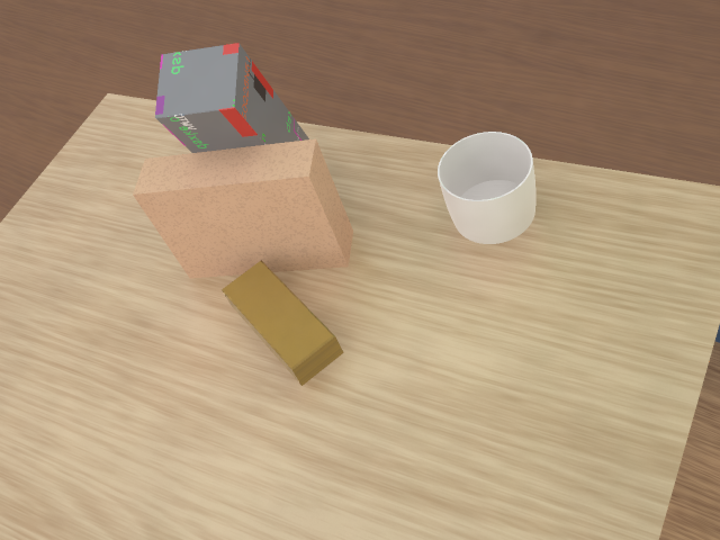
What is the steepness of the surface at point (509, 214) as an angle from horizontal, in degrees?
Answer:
88
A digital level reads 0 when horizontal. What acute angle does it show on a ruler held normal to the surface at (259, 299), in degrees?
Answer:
90
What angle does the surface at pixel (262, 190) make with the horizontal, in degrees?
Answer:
90
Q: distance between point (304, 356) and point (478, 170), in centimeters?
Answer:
17.5
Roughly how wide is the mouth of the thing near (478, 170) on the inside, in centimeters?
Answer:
5.7
